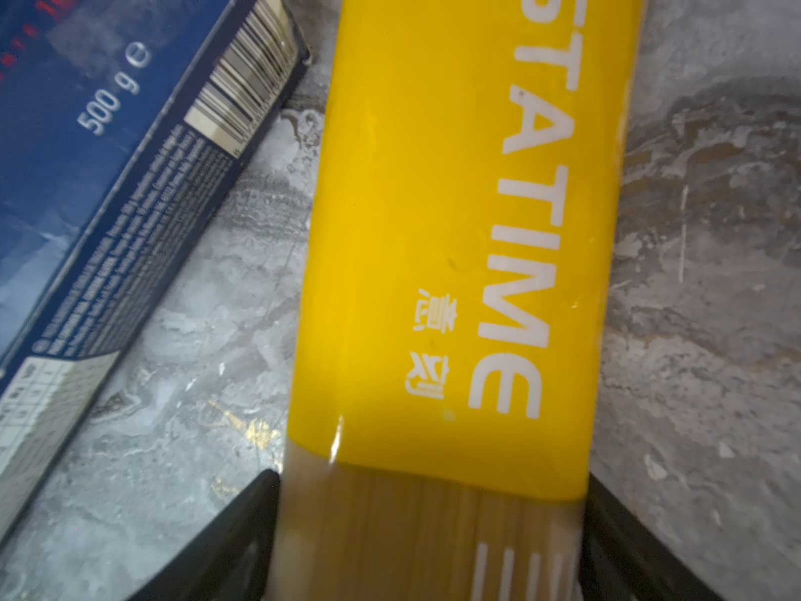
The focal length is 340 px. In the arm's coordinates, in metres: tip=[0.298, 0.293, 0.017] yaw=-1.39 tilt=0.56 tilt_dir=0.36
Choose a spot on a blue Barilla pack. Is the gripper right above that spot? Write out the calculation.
Blue Barilla pack: pixel (66, 182)
Where the gripper would land: (429, 477)
Error right in the picture ~ -0.084 m
Error up in the picture ~ 0.074 m
Picture right, in the arm's axes = (cos(yaw), sin(yaw)) = (cos(-1.39), sin(-1.39)) = (0.180, -0.984)
Picture up, in the arm's axes = (-sin(yaw), cos(yaw)) = (0.984, 0.180)
Move = error right * picture right + error up * picture up = -0.084 * (0.180, -0.984) + 0.074 * (0.984, 0.180) = (0.058, 0.096) m
Goal = tip + move = (0.298, 0.293) + (0.058, 0.096) = (0.356, 0.389) m
Length of the move = sqrt(0.058**2 + 0.096**2) = 0.112 m
Lined up (within 0.02 m)? 0.112 >= 0.02, so no
